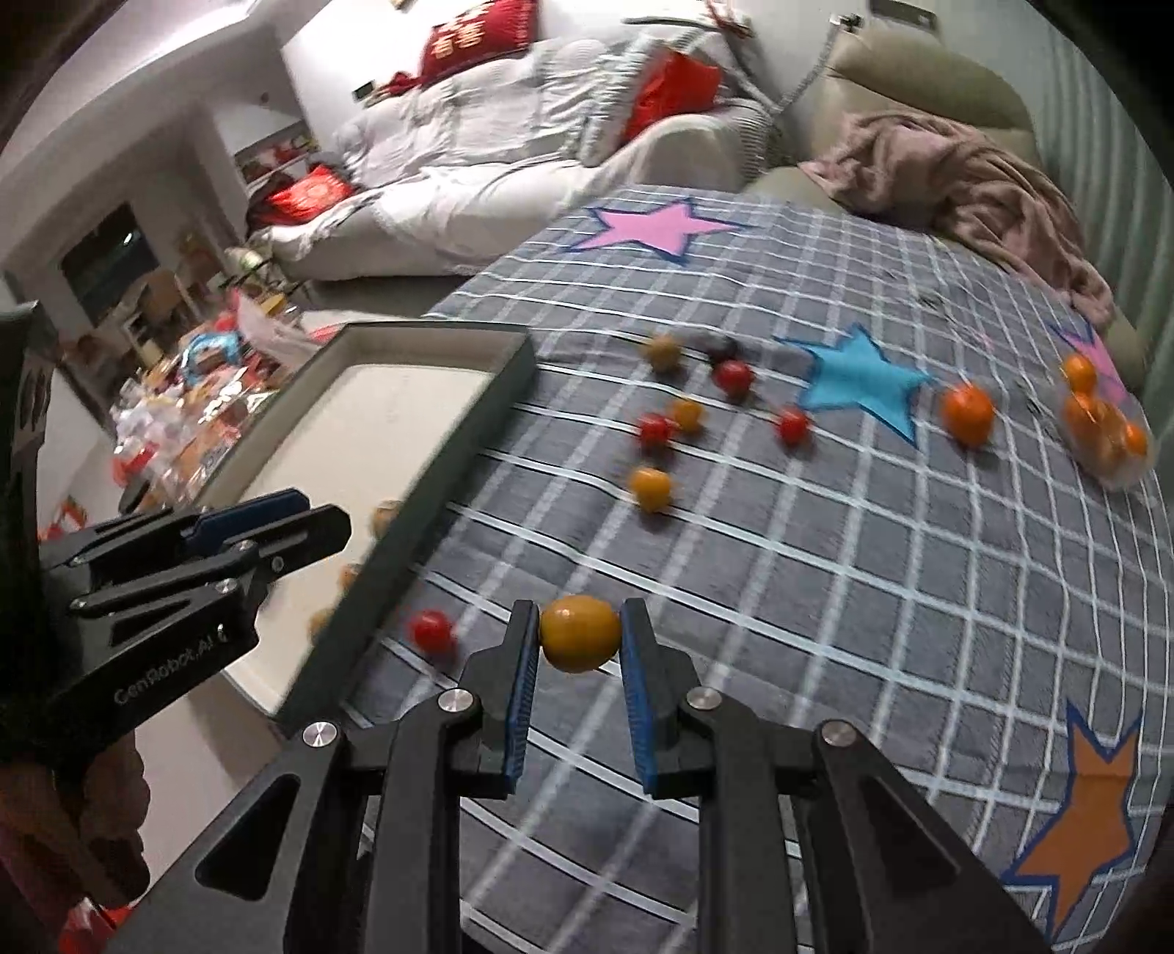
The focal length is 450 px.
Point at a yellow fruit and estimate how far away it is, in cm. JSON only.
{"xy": [580, 633], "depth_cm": 11.0}
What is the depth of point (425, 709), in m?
0.075
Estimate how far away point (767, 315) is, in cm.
31.6
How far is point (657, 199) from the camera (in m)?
0.522
